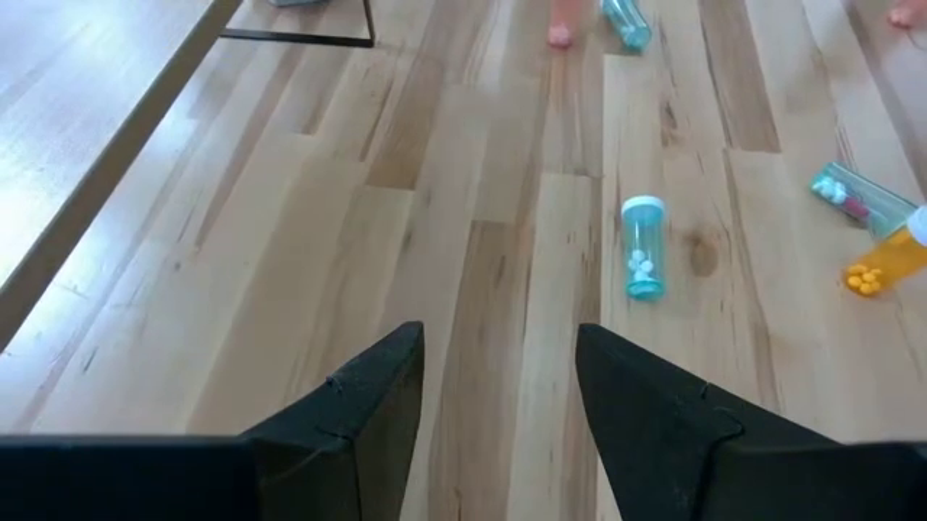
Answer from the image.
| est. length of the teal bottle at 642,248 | 6.6 cm |
